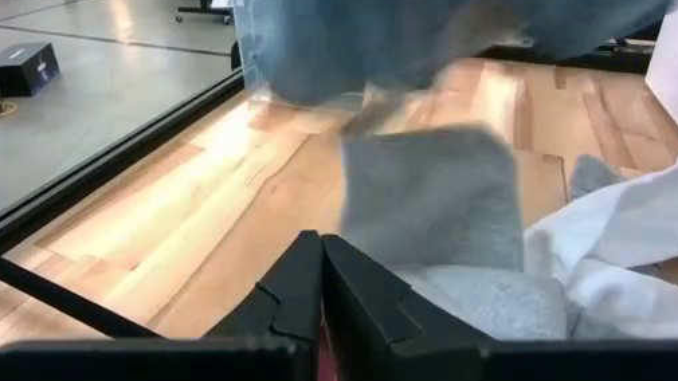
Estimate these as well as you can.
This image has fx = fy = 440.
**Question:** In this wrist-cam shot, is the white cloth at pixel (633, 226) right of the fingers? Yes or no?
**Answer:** Yes

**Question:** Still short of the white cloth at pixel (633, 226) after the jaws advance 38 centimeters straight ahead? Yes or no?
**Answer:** No

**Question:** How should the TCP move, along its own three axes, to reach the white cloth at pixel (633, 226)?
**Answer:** 21.4 centimeters right, then 6.9 centimeters down, then 15.1 centimeters forward

